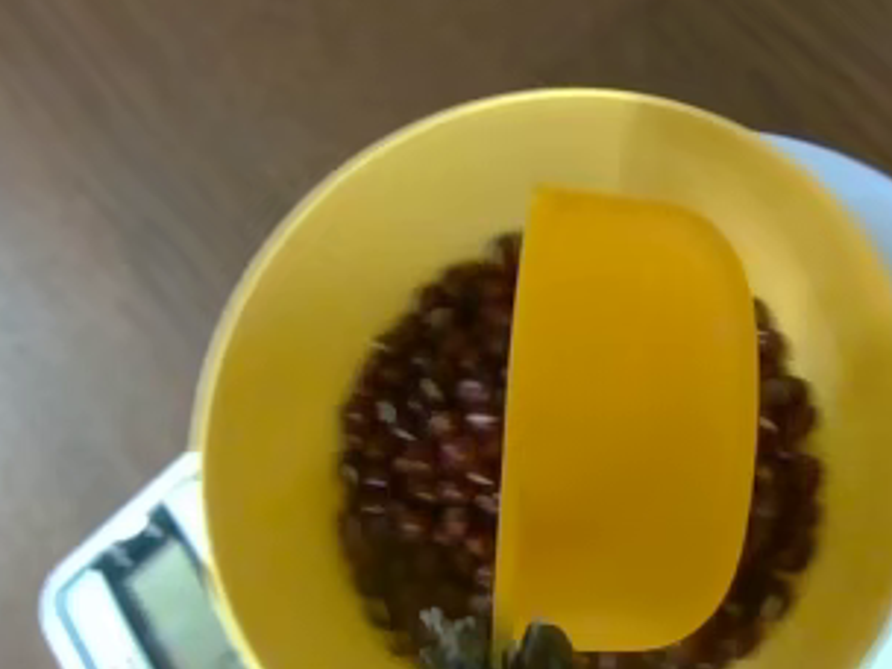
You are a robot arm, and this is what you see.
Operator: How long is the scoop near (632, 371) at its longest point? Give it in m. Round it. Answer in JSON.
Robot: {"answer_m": 0.06}
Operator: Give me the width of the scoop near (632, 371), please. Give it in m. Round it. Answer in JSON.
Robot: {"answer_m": 0.03}
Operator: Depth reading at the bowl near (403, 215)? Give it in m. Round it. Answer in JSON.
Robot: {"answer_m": 0.18}
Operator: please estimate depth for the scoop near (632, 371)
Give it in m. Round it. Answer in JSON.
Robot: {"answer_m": 0.11}
